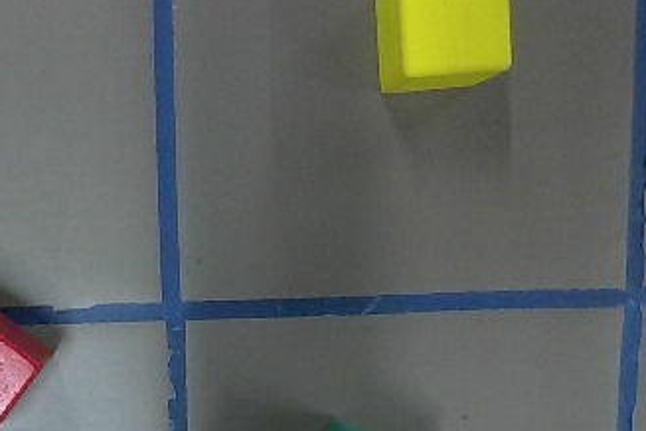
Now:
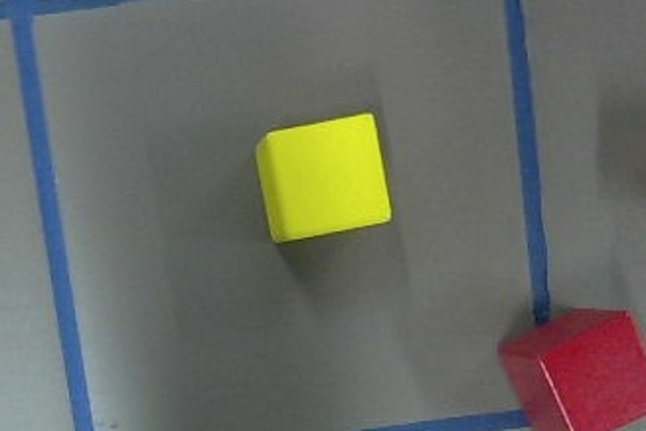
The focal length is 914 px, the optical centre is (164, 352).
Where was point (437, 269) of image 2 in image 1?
[540, 139]
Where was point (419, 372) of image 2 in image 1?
[509, 241]
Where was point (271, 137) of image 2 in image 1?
out of view
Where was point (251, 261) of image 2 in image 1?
[355, 110]
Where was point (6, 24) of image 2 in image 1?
out of view
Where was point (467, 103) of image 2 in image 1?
out of view
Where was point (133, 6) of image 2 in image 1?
out of view
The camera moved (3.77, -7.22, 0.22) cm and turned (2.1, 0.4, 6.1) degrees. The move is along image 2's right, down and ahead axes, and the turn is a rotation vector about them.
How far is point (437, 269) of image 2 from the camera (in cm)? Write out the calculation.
In image 1: (540, 139)
Lens distortion: small
With the camera's turn undone = (540, 139) rotated by (-2.1, -0.4, -6.1) degrees = (507, 137)
Parallax in y = 137 - 269 = -132 px
Pixels from centre = 137 - 352 = -215 px
Depth = (focal length * move down - pixels from centre * move ahead) / parallax = (914 * (-7.22) - (-215) * 0.22) / (-132) = (-6599.08 - (-47.3)) / (-132) = -6551.78 / (-132) = 49.6 cm
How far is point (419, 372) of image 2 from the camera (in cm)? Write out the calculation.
In image 1: (509, 241)
Lens distortion: small
With the camera's turn undone = (509, 241) rotated by (-2.1, -0.4, -6.1) degrees = (488, 240)
Parallax in y = 240 - 372 = -132 px
Pixels from centre = 240 - 352 = -112 px
Depth = (focal length * move down - pixels from centre * move ahead) / parallax = (914 * (-7.22) - (-112) * 0.22) / (-132) = (-6599.08 - (-24.64)) / (-132) = -6574.44 / (-132) = 49.8 cm
